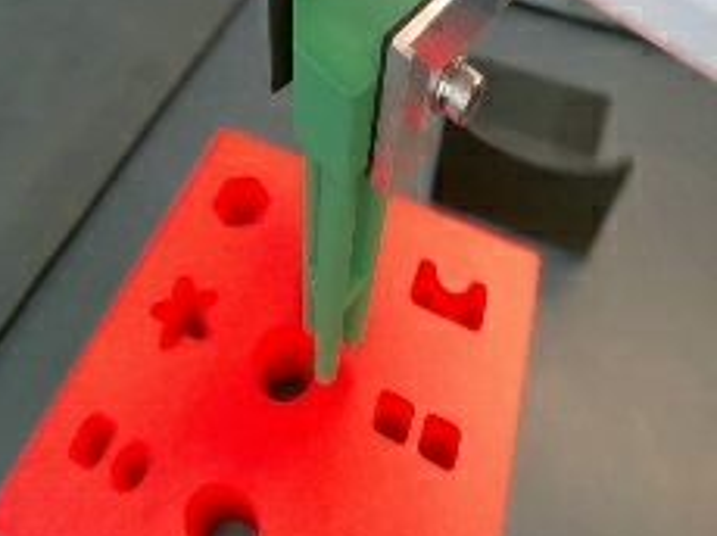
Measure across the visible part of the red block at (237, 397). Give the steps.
Physical size ~ 22.5 cm
Edges: (93, 341), (502, 502)
Apparent size = sqrt((502 - 93)**2 + (502 - 341)**2) = 440 px
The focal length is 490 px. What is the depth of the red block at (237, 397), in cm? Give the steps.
Distance = focal length * physical size / apparent size = 490 * 22.5 / 440 = 25.1 cm
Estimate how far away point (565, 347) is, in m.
0.321
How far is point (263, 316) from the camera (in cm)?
28.3
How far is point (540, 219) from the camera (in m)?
0.352
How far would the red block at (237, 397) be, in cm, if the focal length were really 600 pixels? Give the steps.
Distance = focal length * physical size / apparent size = 600 * 22.5 / 440 = 30.7 cm
